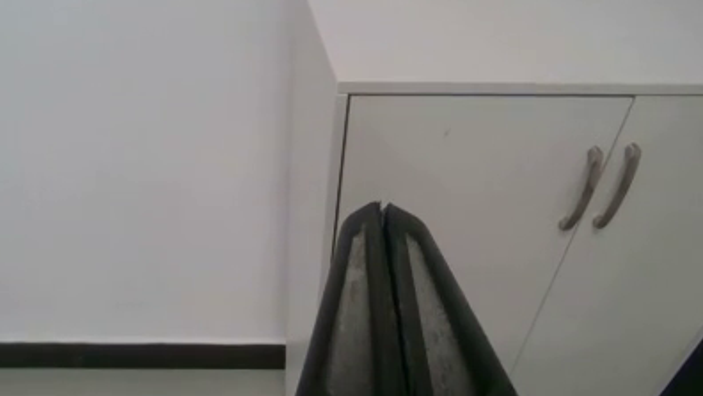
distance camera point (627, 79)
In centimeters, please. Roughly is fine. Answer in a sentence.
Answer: The estimated depth of point (627, 79) from the camera is 41 centimeters.
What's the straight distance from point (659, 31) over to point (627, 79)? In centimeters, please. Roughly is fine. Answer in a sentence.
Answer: The distance from point (659, 31) to point (627, 79) is 13 centimeters.
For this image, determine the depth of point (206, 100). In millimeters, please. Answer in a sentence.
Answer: Looking through the camera, point (206, 100) is about 633 millimeters away.
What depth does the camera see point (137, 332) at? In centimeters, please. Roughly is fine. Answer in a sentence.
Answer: The distance between the lens and point (137, 332) is 84 centimeters.
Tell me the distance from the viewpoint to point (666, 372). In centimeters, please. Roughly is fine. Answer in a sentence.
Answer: Seen from the camera, point (666, 372) lies at a depth of 65 centimeters.
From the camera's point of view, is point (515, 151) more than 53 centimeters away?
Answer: no
